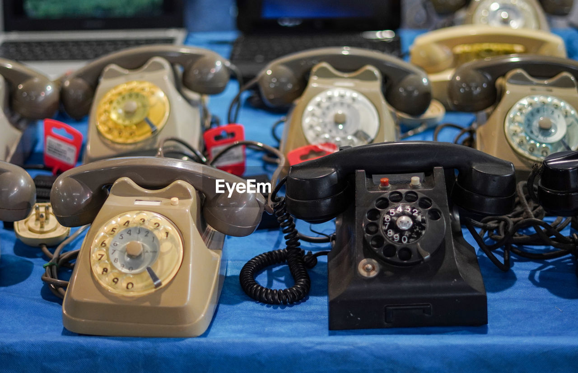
Input: I want to know how far point (x=13, y=191) is from the camera. Use centimeters. Just the number.
Output: 100.3
Input: What depth does the camera see the black rotary telephone seen at (x=401, y=229) at? Use centimeters. Just the number.
Output: 95.7
Input: For this photo, is the laptop keyboard seen at (x=285, y=45) or the beige rotary telephone seen at (x=149, y=243) closer to the camera?
Output: beige rotary telephone
Input: What is the distance between the camera and the gold colored dial seen at (x=136, y=252)? Use centimeters. Just the number.
Output: 94.7
Input: From where this photo was taken, how far away is the black coiled cord seen at (x=280, y=258)? Use centimeters. Just the number.
Output: 108.7
Input: Which lies at a shorter distance from the camera: point (x=370, y=30) or point (x=136, y=145)?
Output: point (x=136, y=145)
Input: please estimate depth for point (x=359, y=285)
Use centimeters. Just the number.
Output: 94.5
Input: What's the distance between the gold colored dial seen at (x=136, y=252) and the black coiled cord seen at (x=280, y=258)? Use centimeters. Just the number.
Output: 20.0
